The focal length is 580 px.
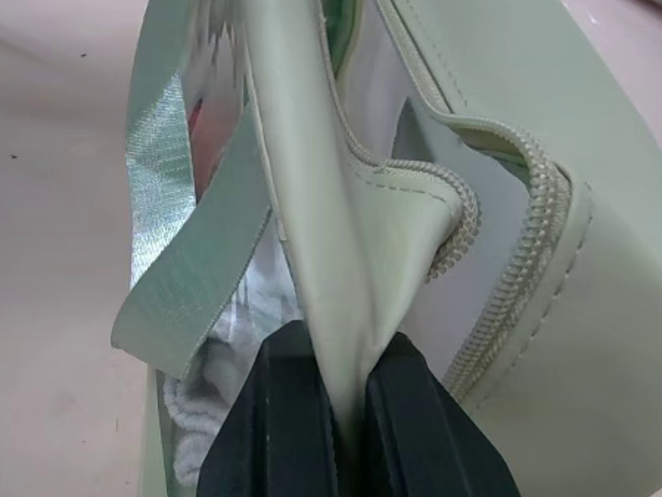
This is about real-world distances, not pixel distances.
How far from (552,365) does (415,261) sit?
29 millimetres

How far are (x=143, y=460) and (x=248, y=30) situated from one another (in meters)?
0.15

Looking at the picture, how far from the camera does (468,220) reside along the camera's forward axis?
92mm

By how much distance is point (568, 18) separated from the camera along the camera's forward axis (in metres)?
0.14

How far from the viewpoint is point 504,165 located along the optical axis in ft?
0.33

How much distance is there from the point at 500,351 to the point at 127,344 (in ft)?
0.32

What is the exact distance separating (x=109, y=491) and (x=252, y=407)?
0.458 ft

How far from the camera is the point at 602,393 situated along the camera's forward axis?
98 millimetres

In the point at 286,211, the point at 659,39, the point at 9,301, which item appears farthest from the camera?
the point at 659,39

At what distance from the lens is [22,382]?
0.19 metres

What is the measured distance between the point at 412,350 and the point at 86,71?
0.30 meters

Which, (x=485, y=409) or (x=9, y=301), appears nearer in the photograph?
(x=485, y=409)

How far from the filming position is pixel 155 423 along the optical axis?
19.7cm

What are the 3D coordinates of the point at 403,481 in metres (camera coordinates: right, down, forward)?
(0.008, 0.025, 0.062)

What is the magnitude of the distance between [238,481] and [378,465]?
0.02 metres

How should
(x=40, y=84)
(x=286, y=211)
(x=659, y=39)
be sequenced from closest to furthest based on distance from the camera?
(x=286, y=211) → (x=40, y=84) → (x=659, y=39)

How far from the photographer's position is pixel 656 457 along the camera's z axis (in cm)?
11.2

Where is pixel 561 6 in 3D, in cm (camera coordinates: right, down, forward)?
(5.2, -5.4, 13.9)

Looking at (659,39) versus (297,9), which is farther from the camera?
(659,39)

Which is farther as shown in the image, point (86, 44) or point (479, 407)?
point (86, 44)

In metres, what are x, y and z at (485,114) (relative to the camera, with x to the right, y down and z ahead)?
(0.027, -0.024, 0.109)

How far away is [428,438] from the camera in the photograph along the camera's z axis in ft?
0.21

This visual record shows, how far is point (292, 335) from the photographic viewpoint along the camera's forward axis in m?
0.08
